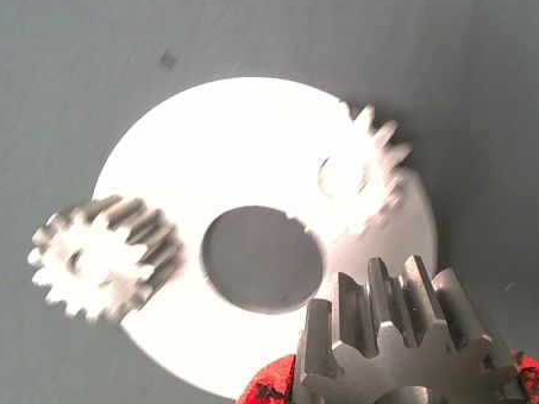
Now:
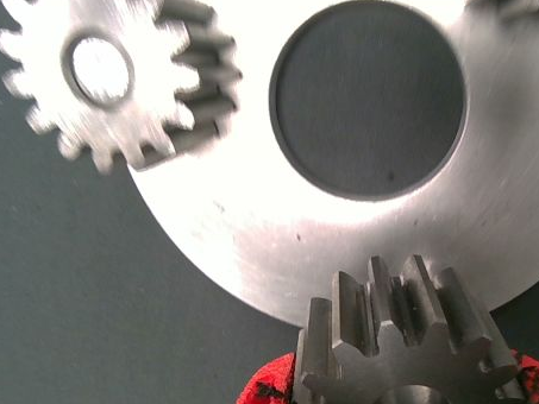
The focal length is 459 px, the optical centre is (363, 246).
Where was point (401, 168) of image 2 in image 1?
[291, 293]
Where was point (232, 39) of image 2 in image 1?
[175, 225]
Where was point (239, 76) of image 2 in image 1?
[180, 247]
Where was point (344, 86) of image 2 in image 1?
[250, 246]
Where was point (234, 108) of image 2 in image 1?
[178, 265]
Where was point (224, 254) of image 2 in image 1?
[176, 352]
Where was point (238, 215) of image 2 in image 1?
[184, 327]
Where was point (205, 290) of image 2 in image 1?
[164, 371]
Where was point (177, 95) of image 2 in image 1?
[140, 280]
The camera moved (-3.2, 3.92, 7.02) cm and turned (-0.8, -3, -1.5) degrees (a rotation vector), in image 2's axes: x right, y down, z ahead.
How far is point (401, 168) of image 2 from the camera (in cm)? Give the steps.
Same point in image 1: (291, 293)
Lens distortion: small
With the camera's turn undone = (291, 293) rotated by (0.8, 3, 1.5) degrees = (314, 285)
Parallax in y = 285 - 168 = 117 px
Pixels from centre = 285 - 246 = 39 px
Depth = (focal length × move down - pixels from centre × move ahead) / parallax = (459 × 3.92 - 39 × 7.02) / 117 = (1799.28 - 273.78) / 117 = 1525.5 / 117 = 13.0 cm
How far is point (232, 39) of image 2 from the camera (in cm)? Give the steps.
Same point in image 1: (175, 225)
Lens distortion: small
With the camera's turn undone = (175, 225) rotated by (0.8, 3, 1.5) degrees = (203, 215)
Parallax in y = 215 - 39 = 176 px
Pixels from centre = 215 - 246 = -31 px
Depth = (focal length × move down - pixels from centre × move ahead) / parallax = (459 × 3.92 - (-31) × 7.02) / 176 = (1799.28 - (-217.62)) / 176 = 2016.9 / 176 = 11.5 cm
